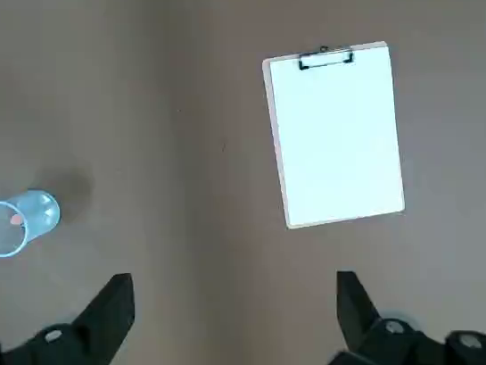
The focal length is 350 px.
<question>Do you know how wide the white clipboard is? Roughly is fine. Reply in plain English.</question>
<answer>Width-wise, the white clipboard comes in at 22 centimetres.</answer>
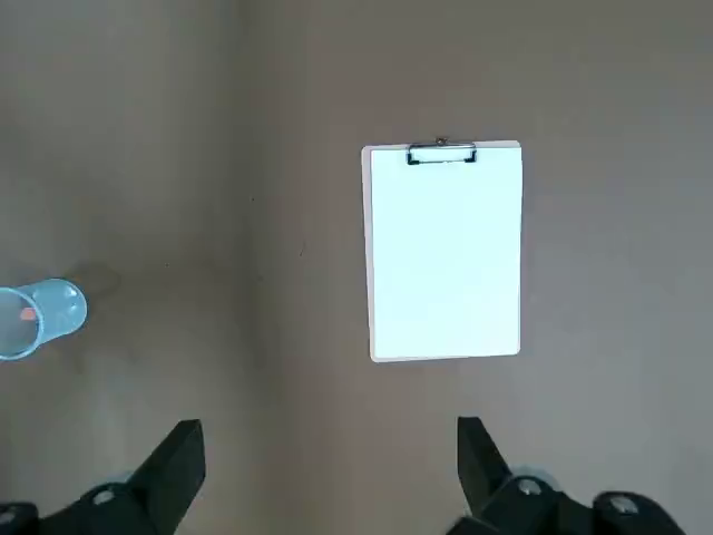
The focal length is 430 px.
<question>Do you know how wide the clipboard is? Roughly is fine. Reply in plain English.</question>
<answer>Width-wise, the clipboard comes in at 22 centimetres.</answer>
